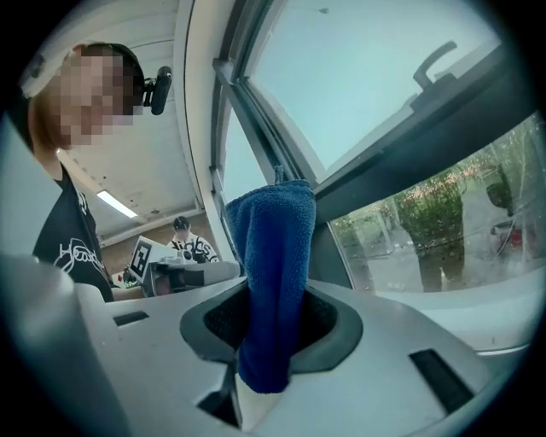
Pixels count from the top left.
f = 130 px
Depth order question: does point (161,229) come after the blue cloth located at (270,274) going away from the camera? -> Yes.
